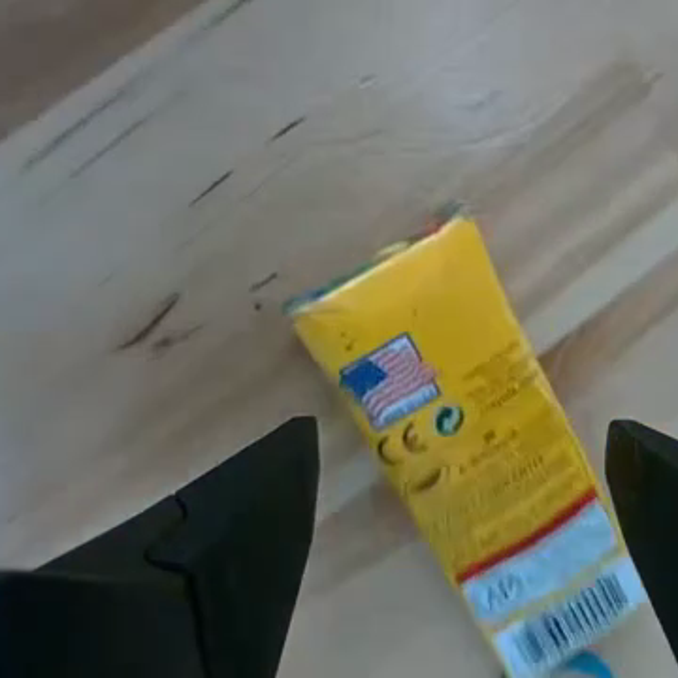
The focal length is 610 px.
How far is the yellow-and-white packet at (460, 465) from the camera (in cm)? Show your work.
Real size ≈ 3.4 cm
Edge pixels: (401, 498), (562, 411)
Size in pixels = √((562 - 401)² + (498 - 411)²) = 183 px
Distance = focal length × real size / size in pixels = 610 × 3.4 / 183 = 11.3 cm
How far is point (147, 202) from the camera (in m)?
0.103
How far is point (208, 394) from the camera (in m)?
0.112
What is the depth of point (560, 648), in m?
0.129
